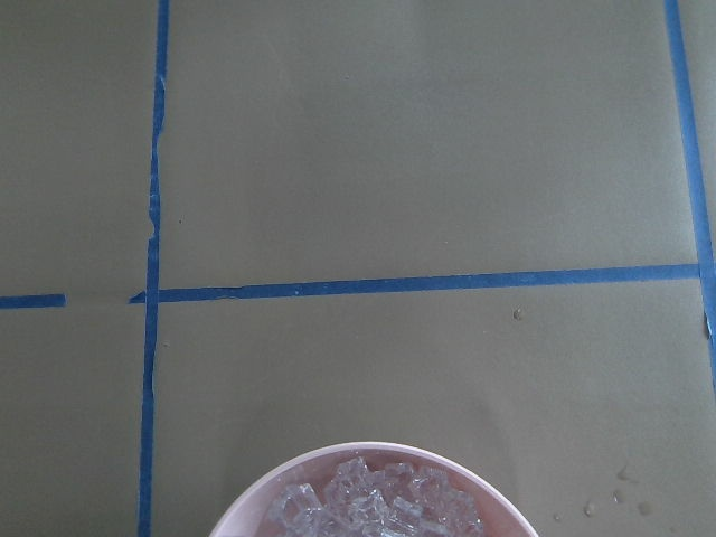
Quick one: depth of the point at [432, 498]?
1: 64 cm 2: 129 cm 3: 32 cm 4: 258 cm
3
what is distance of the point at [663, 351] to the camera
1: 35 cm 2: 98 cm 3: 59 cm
1
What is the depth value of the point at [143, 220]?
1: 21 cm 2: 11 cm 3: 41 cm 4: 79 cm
3
